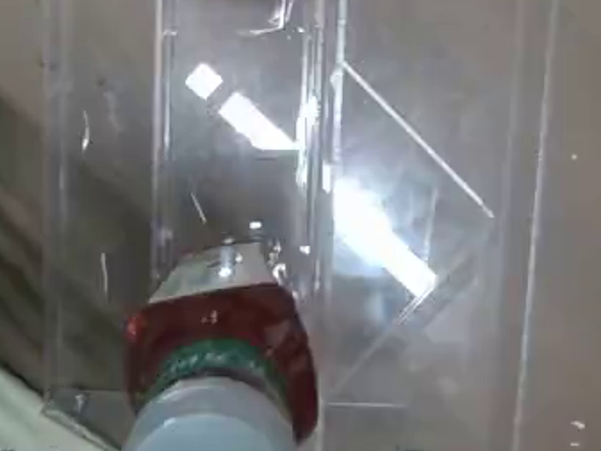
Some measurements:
**Question:** What's the depth of the spot at x=79, y=16 in this frame, in cm?
**Answer:** Approx. 40.2 centimeters

**Question:** At what distance from the camera does the spot at x=557, y=109 appear, in cm?
**Answer:** Approx. 42.5 centimeters

**Question:** Need depth of the spot at x=559, y=403 from the camera. Report lengths in cm.
**Answer:** Approx. 44.1 centimeters

**Question:** Report the depth value at the spot at x=81, y=102. Report lengths in cm.
**Answer:** Approx. 40.6 centimeters

**Question:** how far away is the spot at x=79, y=16 from the spot at x=557, y=109
Report lengths in cm.
**Answer:** Approx. 28.9 centimeters

**Question:** I'd like the distance from the camera to the spot at x=227, y=213. Report lengths in cm.
**Answer:** Approx. 41.7 centimeters

**Question:** What depth does the camera see the spot at x=141, y=252 at, in cm?
**Answer:** Approx. 41.6 centimeters

